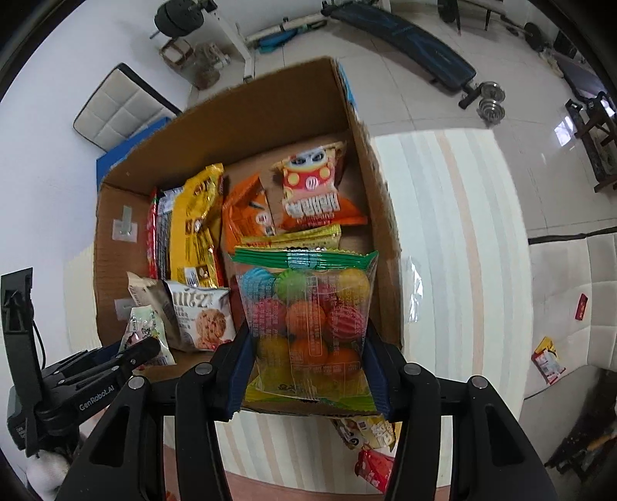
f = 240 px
estimated 3D distance, point (499, 291) to point (266, 370) ... 9.2 inches
point (499, 291) camera distance ... 7.3 inches
depth to point (266, 370) ... 4.1 inches
point (377, 143) distance from lens ... 9.1 inches
point (122, 293) z distance from camera ... 9.7 inches
distance camera to point (127, 244) ... 10.4 inches
point (143, 379) range from camera ... 2.5 inches
